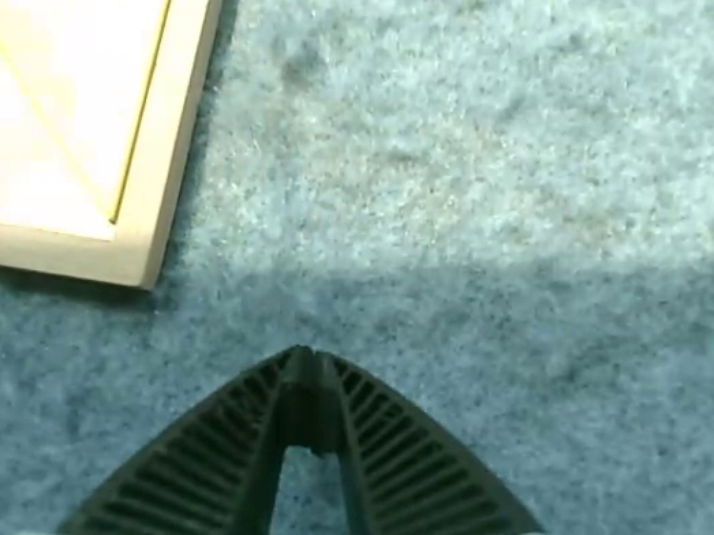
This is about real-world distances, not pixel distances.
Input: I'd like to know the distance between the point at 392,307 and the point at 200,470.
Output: 6.2 cm
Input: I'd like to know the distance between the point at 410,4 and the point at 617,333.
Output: 9.3 cm
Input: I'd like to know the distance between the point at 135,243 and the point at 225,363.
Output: 3.4 cm
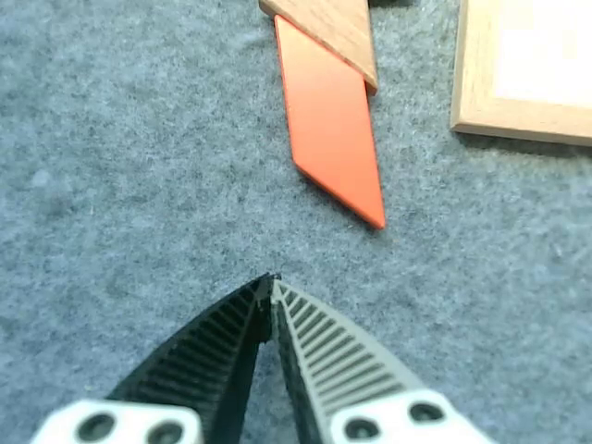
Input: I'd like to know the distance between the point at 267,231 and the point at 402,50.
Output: 7.5 cm
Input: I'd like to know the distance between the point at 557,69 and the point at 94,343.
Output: 17.2 cm
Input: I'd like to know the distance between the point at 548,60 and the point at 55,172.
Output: 16.3 cm
